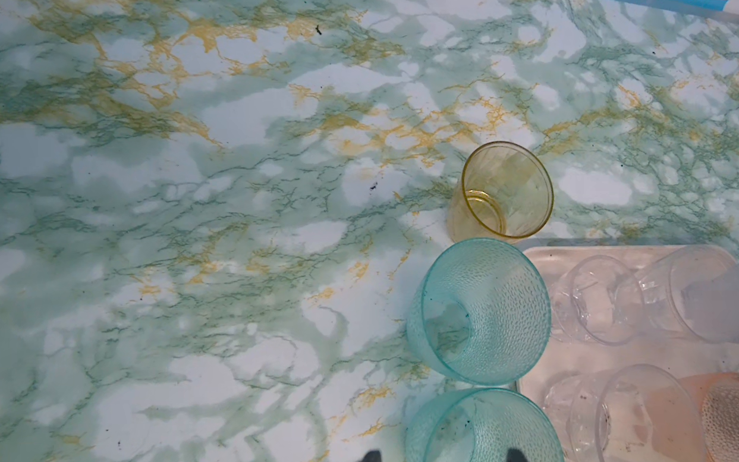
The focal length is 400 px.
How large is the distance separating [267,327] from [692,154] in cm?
47.9

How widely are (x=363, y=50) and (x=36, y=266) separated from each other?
0.300 m

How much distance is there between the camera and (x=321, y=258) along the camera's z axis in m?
0.337

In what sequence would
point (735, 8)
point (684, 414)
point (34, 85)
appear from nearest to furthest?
point (684, 414)
point (34, 85)
point (735, 8)

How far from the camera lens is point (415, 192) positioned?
361 mm

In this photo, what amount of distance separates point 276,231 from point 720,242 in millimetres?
455

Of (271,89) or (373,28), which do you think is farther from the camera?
(373,28)

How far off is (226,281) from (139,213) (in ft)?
0.263

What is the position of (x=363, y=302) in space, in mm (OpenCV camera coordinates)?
(-2, 54, 329)

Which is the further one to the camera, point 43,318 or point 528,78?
point 528,78

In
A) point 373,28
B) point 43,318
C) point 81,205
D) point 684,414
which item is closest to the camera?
point 684,414

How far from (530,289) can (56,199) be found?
33.9 centimetres

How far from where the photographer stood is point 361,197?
0.356 meters

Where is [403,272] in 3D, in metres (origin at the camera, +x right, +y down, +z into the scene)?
(0.032, 0.032, 0.340)

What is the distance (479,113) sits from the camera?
39.3cm

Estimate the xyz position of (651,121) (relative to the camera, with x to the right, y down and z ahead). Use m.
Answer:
(0.324, -0.118, 0.413)

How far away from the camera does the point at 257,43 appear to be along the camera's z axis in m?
0.390

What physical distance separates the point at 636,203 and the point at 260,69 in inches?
15.32

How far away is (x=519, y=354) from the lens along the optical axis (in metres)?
0.213

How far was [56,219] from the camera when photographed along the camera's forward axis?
330 millimetres

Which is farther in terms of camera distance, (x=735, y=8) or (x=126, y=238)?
(x=735, y=8)

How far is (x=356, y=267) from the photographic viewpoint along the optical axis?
337mm

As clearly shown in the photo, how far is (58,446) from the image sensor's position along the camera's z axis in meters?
0.289
